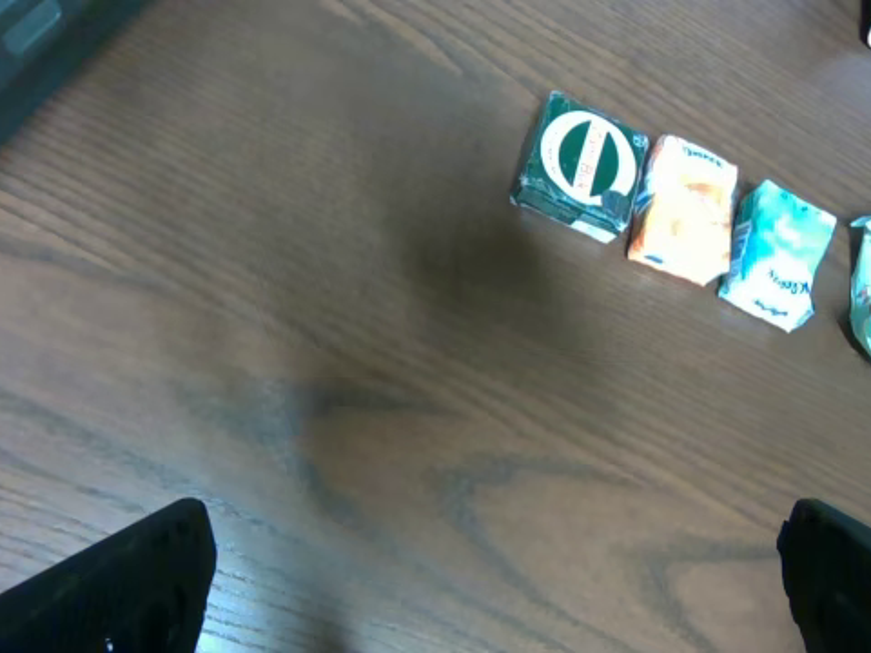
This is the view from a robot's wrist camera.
Check whether the green pack measures more than 0.034 metres from side to side. Write 1 for yes and 0 for no.
1
